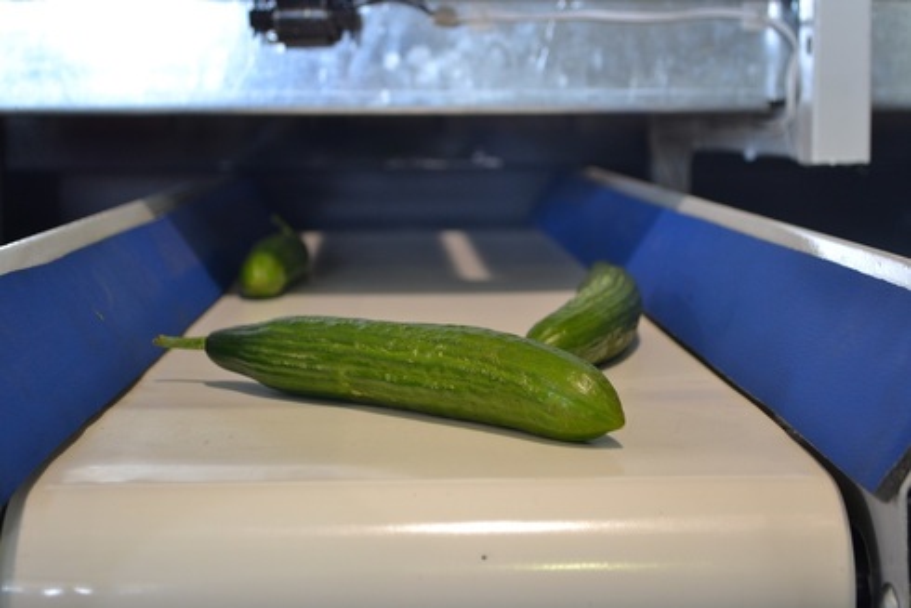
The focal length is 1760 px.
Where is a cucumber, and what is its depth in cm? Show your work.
Position in the image: (422, 372)
Endpoints: (155, 339), (620, 402)
Apparent size = √((620 − 155)² + (402 − 339)²) = 469 px
Actual size ≈ 18.5 cm
Distance = focal length × actual size / apparent size = 1760 × 18.5 / 469 = 69.4 cm
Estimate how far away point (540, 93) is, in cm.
89.5
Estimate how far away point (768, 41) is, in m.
0.899
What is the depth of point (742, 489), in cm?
62.2
